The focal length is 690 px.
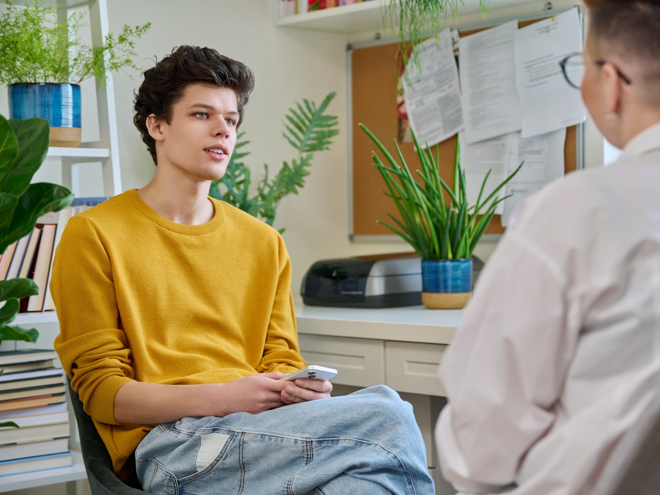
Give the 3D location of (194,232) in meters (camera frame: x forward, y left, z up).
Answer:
(1.43, 0.28, 0.03)

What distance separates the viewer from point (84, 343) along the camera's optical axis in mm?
1223

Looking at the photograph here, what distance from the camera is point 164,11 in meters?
2.13

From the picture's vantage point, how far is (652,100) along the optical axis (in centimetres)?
64

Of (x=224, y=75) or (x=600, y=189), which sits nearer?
(x=600, y=189)

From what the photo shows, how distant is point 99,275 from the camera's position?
1.25 meters

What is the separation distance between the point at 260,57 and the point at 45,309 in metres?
1.13

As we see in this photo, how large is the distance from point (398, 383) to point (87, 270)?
0.78m

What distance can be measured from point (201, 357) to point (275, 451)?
1.02 feet

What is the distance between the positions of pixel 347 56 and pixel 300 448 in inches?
68.2

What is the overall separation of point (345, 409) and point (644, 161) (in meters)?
0.65

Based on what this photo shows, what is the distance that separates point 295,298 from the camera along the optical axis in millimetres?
2339

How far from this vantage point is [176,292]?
4.43 feet

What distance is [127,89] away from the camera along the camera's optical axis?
204 centimetres

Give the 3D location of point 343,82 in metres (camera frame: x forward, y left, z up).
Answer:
(2.50, -0.05, 0.60)

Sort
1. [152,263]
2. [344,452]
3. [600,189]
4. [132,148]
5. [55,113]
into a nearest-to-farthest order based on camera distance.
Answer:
[600,189], [344,452], [152,263], [55,113], [132,148]

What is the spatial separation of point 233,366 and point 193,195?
0.36 m

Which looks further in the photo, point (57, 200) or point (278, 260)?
point (278, 260)

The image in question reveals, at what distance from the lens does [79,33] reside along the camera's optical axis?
1.97 meters

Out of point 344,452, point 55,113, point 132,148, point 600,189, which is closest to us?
point 600,189

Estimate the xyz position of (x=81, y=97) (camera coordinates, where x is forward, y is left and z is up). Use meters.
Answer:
(1.90, 0.68, 0.41)

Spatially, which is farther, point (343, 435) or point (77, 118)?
point (77, 118)

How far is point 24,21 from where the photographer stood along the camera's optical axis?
159 centimetres
